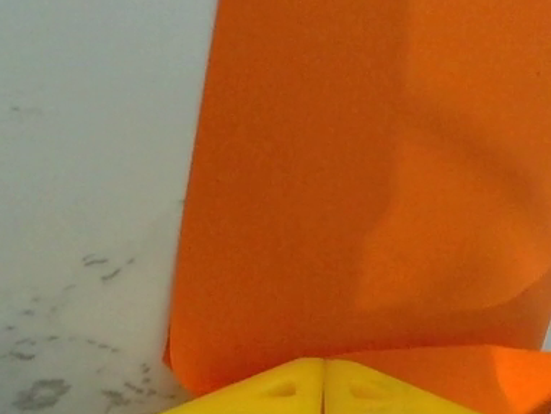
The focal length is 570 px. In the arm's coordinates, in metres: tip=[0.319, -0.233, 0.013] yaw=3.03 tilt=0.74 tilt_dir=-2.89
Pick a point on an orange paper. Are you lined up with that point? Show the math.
Orange paper: pixel (424, 32)
Going straight down, the gripper lands at: (313, 383)
Error right in the picture ≈ 0.022 m
Error up in the picture ≈ 0.058 m
Picture right, in the arm's axes = (cos(yaw), sin(yaw)) = (cos(3.03), sin(3.03)) = (-0.994, 0.111)
Picture up, in the arm's axes = (-sin(yaw), cos(yaw)) = (-0.111, -0.994)
Move = error right × picture right + error up × picture up = 0.022 × (-0.994, 0.111) + 0.058 × (-0.111, -0.994) = (-0.028, -0.055) m
Goal = tip + move = (0.319, -0.233) + (-0.028, -0.055) = (0.291, -0.288) m
Length of the move = √((-0.028)² + (-0.055)²) = 0.062 m
Lined up (within 0.02 m)? 0.062 ≥ 0.02, so no
